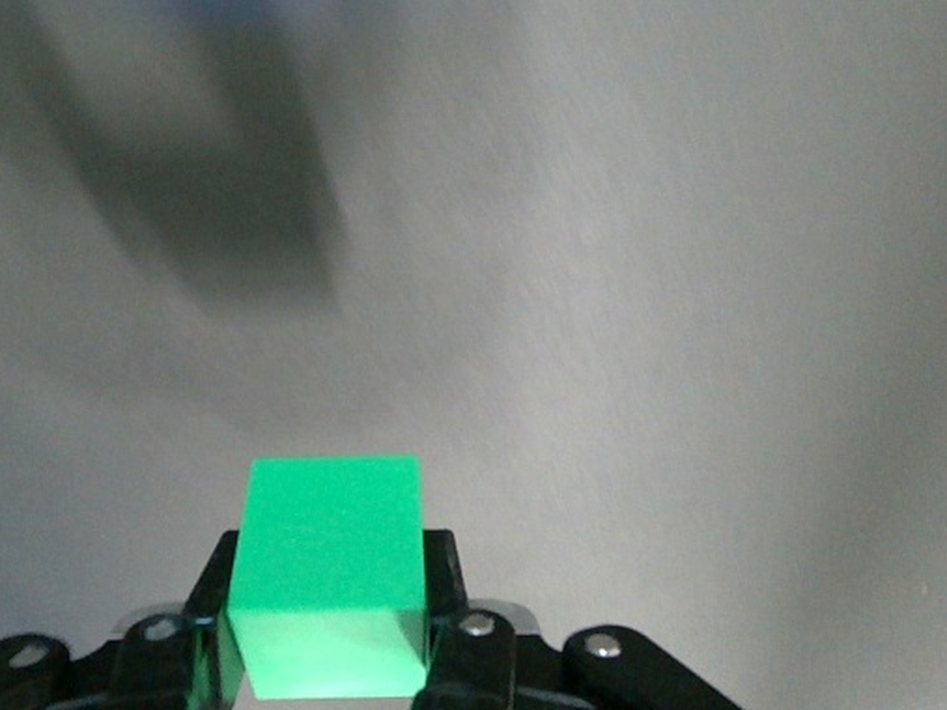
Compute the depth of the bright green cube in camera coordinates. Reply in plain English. Roughly 12.8 centimeters.
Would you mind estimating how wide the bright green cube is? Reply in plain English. That'd be about 3.4 centimeters.
